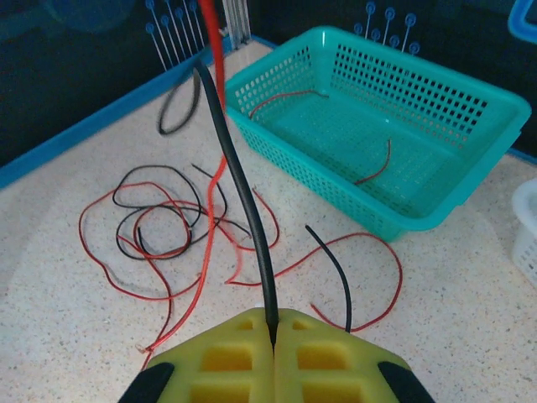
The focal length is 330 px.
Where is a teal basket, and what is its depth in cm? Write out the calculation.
Pixel: (450, 125)
Edge pixels: (314, 192), (410, 55)
Size in pixels = √((410 − 314)² + (192 − 55)²) = 167 px
True size ≈ 24.8 cm
Depth = focal length × true size / size in pixels = 330 × 24.8 / 167 = 49.0 cm
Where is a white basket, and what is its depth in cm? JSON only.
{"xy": [521, 260], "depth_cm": 36.5}
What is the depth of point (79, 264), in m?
0.448
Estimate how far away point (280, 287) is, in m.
0.404
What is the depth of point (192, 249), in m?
0.445
